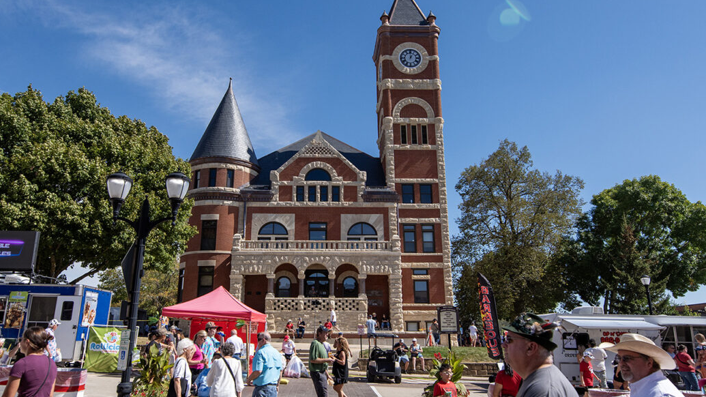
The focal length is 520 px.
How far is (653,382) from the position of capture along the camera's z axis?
365 cm

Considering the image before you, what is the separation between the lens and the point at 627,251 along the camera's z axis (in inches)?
1430

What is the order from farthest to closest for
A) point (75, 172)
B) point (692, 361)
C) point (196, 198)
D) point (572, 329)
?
1. point (196, 198)
2. point (75, 172)
3. point (572, 329)
4. point (692, 361)

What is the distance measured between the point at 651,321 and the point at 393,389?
32.1ft

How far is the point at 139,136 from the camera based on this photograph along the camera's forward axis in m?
26.6

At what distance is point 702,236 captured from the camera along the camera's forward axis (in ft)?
133

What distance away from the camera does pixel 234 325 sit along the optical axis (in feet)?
58.6

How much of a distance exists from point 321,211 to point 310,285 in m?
5.13

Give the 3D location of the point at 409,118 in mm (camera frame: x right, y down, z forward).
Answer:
(4089, -5929, 38818)

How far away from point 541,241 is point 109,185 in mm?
35199

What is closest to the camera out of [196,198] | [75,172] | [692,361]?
[692,361]

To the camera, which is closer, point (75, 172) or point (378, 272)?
point (75, 172)

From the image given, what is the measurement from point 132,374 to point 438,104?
32.1 meters

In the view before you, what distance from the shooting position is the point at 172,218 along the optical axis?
374 inches

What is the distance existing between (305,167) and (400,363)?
19.1 metres

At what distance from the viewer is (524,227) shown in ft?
128

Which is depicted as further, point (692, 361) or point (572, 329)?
point (572, 329)

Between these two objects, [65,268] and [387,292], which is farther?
[387,292]

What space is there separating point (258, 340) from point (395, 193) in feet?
93.2

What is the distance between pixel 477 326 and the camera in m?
41.7

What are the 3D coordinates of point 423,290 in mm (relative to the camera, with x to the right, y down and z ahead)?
(4689, 6246, 35562)

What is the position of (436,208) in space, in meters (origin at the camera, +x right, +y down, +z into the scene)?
(5.79, 0.70, 37.07)

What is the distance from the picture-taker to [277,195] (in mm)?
35970
